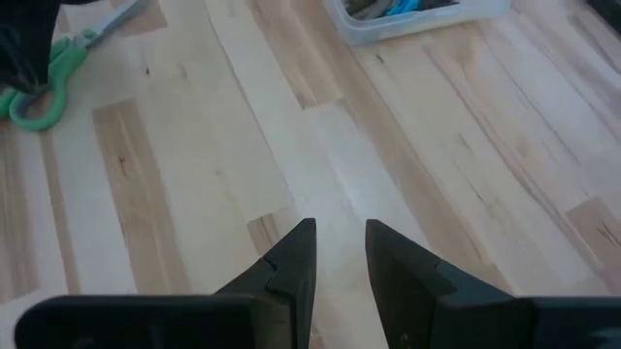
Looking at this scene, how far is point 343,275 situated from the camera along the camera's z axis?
248 mm

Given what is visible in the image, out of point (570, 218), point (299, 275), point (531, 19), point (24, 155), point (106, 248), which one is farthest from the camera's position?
point (531, 19)

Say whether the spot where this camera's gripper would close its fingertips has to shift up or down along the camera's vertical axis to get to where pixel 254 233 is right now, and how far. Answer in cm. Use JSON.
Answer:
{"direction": "down", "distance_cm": 2.6}

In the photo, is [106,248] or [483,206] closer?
[106,248]

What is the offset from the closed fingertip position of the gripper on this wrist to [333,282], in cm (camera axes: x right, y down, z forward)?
(0.6, 6.3, 13.6)

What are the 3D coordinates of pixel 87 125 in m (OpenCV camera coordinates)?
(-0.198, -0.046, 0.277)

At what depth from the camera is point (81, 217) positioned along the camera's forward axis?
0.247 metres

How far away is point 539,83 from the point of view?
0.340 meters

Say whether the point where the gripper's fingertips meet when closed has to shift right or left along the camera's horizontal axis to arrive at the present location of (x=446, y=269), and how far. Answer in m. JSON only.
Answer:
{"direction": "right", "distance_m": 0.019}

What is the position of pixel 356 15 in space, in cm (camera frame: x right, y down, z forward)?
(4.9, -17.8, 34.6)

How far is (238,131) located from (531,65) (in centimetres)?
32.8

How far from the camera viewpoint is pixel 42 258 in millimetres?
234

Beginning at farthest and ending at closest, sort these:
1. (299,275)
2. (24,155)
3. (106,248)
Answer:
(24,155) → (106,248) → (299,275)

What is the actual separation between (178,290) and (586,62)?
0.481m

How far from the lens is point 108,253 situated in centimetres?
23.9

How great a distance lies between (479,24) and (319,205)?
0.293 meters

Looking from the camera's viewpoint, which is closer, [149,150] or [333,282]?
[333,282]

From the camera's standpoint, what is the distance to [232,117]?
0.958 ft

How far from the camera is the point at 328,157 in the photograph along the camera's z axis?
286 millimetres

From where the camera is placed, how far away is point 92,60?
0.302 meters

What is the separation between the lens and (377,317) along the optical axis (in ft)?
0.783

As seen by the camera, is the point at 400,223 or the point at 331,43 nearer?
the point at 400,223

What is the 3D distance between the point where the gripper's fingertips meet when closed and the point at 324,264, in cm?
15.0

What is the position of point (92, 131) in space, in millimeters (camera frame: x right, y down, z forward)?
(-192, -40, 275)

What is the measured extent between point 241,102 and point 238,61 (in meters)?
0.049

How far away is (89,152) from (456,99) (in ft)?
1.137
